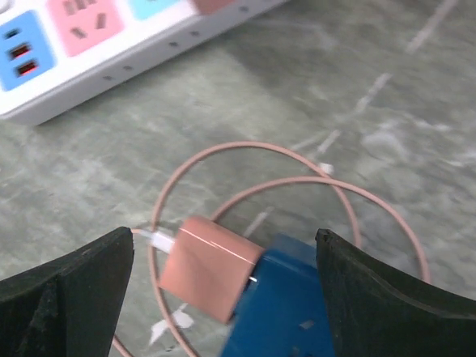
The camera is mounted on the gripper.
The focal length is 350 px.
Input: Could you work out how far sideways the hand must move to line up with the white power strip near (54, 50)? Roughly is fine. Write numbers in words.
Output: left by nine centimetres
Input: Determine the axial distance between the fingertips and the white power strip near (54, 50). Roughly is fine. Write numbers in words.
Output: ten centimetres
